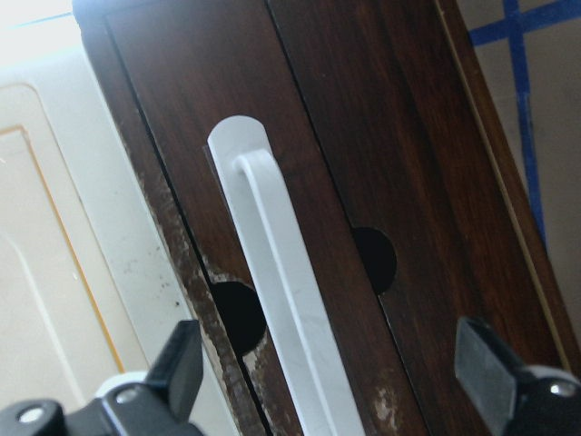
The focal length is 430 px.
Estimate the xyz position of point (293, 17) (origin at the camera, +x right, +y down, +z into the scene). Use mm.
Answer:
(-2, -105, 224)

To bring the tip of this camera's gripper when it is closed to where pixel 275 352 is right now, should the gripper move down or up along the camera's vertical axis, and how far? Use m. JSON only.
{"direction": "down", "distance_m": 0.030}

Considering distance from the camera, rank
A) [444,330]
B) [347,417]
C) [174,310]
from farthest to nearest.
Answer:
[444,330] > [174,310] > [347,417]

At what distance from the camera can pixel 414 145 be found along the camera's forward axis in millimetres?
238

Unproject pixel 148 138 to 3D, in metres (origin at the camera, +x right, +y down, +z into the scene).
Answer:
(-0.072, -0.037, 0.203)

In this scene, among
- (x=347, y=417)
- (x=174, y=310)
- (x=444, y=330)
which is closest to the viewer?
(x=347, y=417)

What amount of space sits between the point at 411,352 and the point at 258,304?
0.294 feet

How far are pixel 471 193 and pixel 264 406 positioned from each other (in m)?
0.163

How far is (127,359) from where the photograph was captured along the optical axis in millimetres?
208

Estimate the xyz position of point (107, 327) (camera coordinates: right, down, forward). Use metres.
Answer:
(-0.093, 0.054, 0.206)

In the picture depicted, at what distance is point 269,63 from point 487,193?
5.69 inches

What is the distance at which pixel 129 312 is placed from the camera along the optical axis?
0.208 metres

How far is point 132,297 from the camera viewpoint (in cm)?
20.8

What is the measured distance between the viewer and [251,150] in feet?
0.685

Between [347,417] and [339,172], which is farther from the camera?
[339,172]

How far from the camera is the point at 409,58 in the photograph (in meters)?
0.240

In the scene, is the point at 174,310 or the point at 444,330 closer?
the point at 174,310

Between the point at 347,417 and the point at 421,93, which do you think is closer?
the point at 347,417

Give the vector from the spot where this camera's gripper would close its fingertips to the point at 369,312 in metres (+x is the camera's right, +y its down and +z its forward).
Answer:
(0.027, 0.013, 0.069)

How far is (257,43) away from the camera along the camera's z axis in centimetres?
21.8

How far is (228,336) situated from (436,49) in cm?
19.5

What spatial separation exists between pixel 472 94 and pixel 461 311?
126 mm

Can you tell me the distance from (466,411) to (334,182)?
0.149m

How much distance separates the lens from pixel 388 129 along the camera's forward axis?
235 mm

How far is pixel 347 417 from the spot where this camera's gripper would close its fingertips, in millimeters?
59

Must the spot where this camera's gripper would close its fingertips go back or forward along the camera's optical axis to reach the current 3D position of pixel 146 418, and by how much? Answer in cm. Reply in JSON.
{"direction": "back", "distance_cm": 7.2}

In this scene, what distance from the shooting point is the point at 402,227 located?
0.235m
